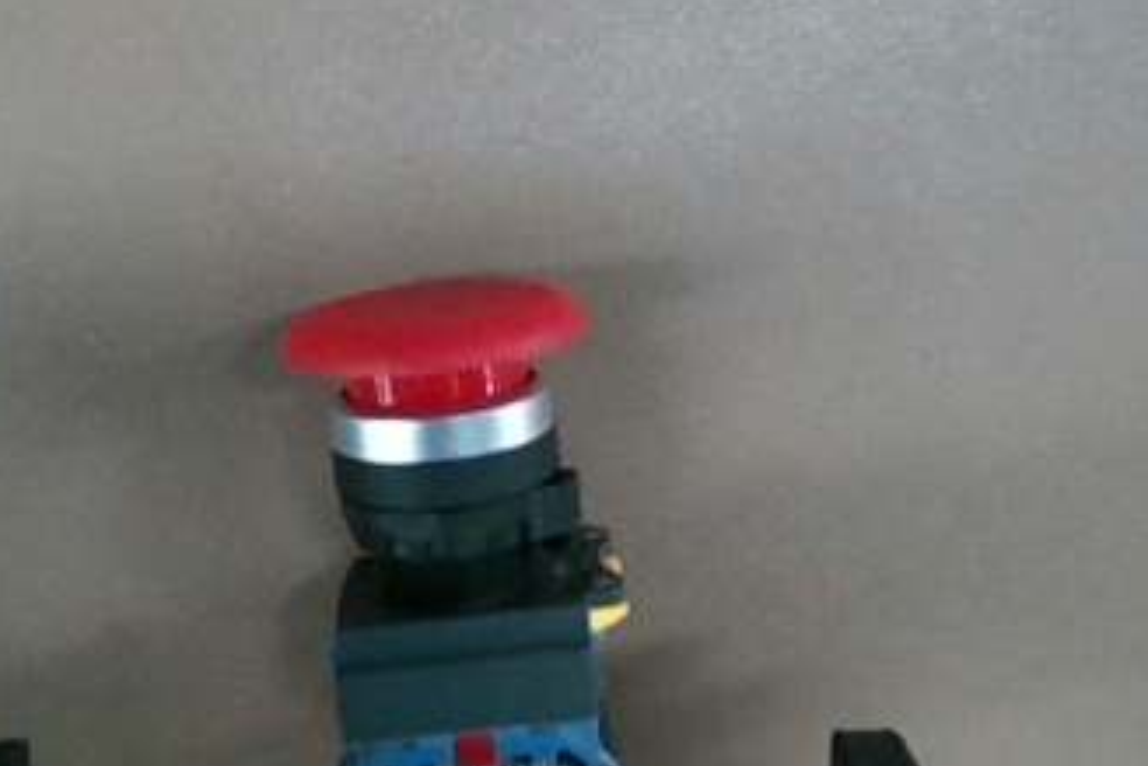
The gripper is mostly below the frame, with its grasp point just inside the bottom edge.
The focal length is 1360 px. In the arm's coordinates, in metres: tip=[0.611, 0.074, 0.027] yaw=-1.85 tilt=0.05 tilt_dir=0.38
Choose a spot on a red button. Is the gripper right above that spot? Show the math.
Red button: pixel (435, 575)
Where the gripper would land: (437, 738)
Error right in the image ≈ 0.000 m
Error up in the image ≈ 0.020 m
Image right, in the arm's axes = (cos(yaw), sin(yaw)) = (cos(-1.85), sin(-1.85)) = (-0.276, -0.961)
Image up, in the arm's axes = (-sin(yaw), cos(yaw)) = (0.961, -0.276)
Move = error right × image right + error up × image up = 0.000 × (-0.276, -0.961) + 0.020 × (0.961, -0.276) = (0.019, -0.006) m
Goal = tip + move = (0.611, 0.074) + (0.019, -0.006) = (0.630, 0.068) m
Distance to move = √(0.019² + (-0.006)²) = 0.01992 m
Lined up (within 0.02 m)? 0.01992 < 0.02, so yes
